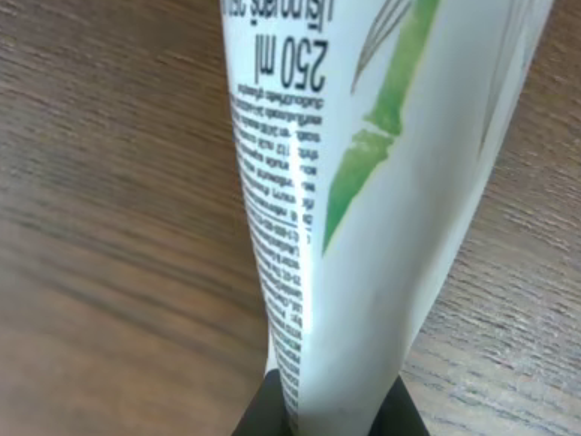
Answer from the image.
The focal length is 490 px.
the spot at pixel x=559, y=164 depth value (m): 0.11
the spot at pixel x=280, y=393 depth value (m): 0.08
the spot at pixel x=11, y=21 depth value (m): 0.11
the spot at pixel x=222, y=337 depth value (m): 0.15
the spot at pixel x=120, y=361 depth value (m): 0.15
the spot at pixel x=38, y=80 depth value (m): 0.12
